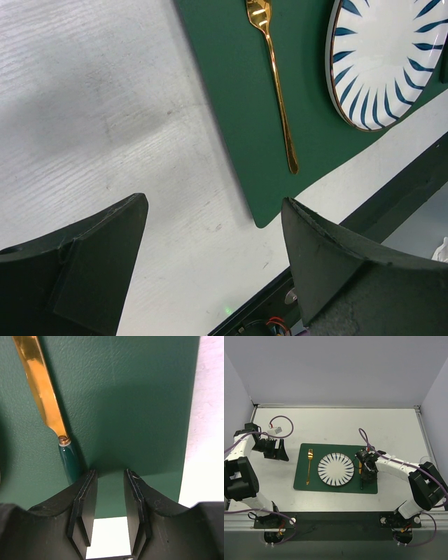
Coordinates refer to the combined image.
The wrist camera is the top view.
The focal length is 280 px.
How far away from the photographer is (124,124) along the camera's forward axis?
200 millimetres

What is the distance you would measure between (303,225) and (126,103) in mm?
150

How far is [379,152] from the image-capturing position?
384 mm

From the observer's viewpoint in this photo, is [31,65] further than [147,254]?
No

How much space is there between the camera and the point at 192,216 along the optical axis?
0.260 m

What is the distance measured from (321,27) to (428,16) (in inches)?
6.33

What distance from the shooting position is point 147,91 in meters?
0.200

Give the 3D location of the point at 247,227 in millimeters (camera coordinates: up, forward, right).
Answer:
(-62, 304, 27)

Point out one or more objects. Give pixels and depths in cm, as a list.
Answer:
- fork [276,84]: 24.8 cm

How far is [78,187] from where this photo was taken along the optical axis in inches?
7.84

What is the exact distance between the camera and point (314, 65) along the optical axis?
0.266 metres

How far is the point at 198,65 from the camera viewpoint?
0.211m

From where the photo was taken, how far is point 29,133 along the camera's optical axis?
0.172 m

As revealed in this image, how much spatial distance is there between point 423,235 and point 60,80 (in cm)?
71.7

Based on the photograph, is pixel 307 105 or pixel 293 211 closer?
pixel 293 211

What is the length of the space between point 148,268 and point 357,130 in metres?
0.286

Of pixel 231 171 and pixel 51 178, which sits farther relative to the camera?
pixel 231 171

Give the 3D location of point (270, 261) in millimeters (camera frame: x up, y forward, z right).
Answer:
(-115, 349, 61)
